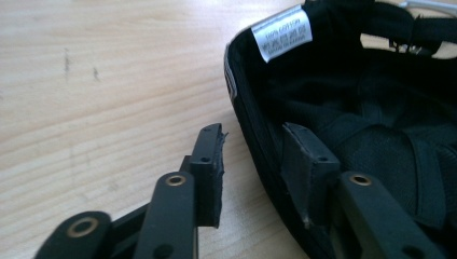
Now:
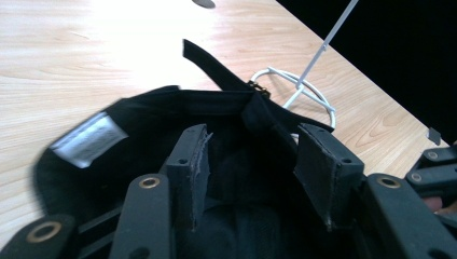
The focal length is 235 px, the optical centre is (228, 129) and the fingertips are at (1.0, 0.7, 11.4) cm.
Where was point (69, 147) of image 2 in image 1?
[263, 34]
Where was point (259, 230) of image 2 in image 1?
[443, 157]
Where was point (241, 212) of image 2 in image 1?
[415, 134]
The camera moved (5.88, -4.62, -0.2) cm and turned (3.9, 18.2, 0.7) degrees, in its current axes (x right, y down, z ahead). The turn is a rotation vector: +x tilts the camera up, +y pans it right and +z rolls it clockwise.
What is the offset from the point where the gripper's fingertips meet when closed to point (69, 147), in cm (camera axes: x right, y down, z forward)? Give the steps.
Same point in image 1: (263, 34)
Lens distortion: small
Corrected for the turn = (263, 34) rotated by (-3.9, -18.2, -0.7) degrees = (187, 52)
Disparity in x = 187 − 69 = 118 px
Pixels from centre = 187 − 228 = -41 px
Depth = (focal length × move right − pixels from centre × move ahead) / disparity = (235 × 5.88 − (-41) × (-0.2)) / 118 = (1381.8 − 8.2) / 118 = 1373.6 / 118 = 11.6 cm
Right of the camera ≈ -8.0 cm
Down from the camera ≈ 0.9 cm
Offset = (right, down, depth) − fingertips = (-8.0, 0.9, 11.6) − (1.0, 0.7, 11.4) = (-9.0, 0.2, 0.2) cm
Between the fingers? no
